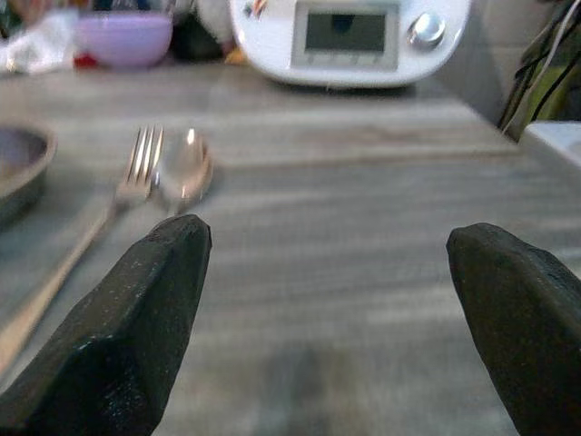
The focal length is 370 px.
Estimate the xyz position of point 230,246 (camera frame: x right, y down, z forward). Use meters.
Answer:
(-0.030, 0.016, 0.178)

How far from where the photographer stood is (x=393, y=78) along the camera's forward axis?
0.393 m

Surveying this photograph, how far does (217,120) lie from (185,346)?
0.878ft

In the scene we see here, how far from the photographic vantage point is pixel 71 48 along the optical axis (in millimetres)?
554

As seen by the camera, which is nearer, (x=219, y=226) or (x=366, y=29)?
(x=219, y=226)

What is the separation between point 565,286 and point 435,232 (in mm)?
123

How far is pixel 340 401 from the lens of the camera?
0.377 feet

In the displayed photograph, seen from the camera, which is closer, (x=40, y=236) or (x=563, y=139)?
(x=40, y=236)

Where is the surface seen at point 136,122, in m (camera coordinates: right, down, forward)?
(-0.135, -0.079, 0.320)

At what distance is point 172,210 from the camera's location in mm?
202

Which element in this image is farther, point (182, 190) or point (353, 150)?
point (353, 150)

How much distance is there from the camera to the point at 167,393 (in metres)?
0.072

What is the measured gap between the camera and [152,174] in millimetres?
224

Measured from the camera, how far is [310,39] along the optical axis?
407mm

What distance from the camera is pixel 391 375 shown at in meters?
0.121

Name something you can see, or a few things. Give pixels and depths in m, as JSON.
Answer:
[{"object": "fork", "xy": [136, 172], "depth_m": 0.226}]

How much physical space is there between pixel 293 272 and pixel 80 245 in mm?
104

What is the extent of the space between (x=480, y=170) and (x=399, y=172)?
55mm
